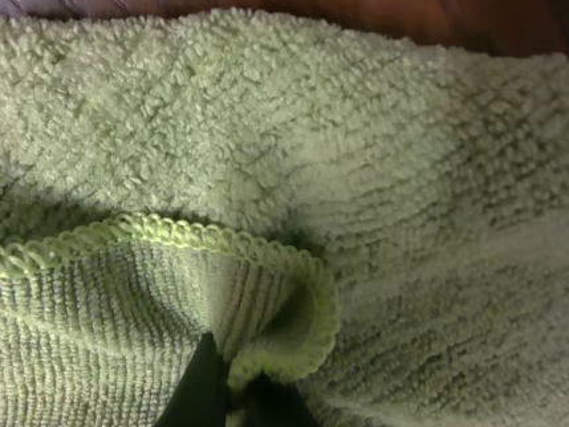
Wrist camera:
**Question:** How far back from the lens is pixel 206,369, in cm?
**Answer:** 7.4 cm

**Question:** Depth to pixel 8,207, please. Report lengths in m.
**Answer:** 0.083 m

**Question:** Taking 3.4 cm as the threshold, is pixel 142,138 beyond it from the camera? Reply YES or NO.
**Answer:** YES

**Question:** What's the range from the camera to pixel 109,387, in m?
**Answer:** 0.102 m

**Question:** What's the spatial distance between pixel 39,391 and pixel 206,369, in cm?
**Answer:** 5.9 cm

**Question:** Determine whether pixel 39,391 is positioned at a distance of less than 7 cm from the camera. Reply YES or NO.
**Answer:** NO

